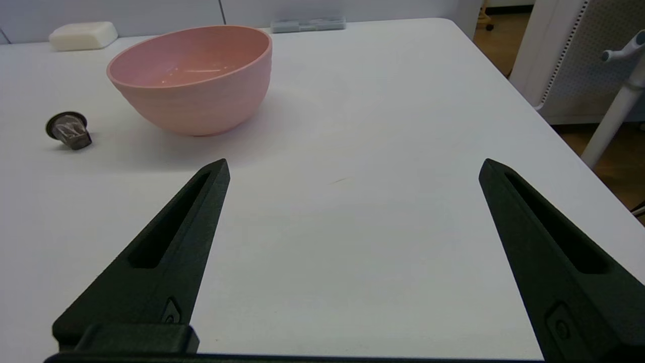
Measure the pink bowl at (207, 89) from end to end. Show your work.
Physical size ~ 14.0 cm
Edges: (120, 91), (269, 73)
Apparent size = sqrt((269 - 120)**2 + (91 - 73)**2) = 150 px
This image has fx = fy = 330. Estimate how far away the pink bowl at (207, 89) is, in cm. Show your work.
Distance from the camera = focal length * physical size / apparent size = 330 * 14.0 / 150 = 30.8 cm
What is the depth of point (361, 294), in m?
0.24
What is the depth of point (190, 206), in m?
0.10
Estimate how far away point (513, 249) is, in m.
0.10
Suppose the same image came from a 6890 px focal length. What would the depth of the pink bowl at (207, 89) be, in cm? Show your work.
Distance from the camera = focal length * physical size / apparent size = 6890 * 14.0 / 150 = 643.1 cm
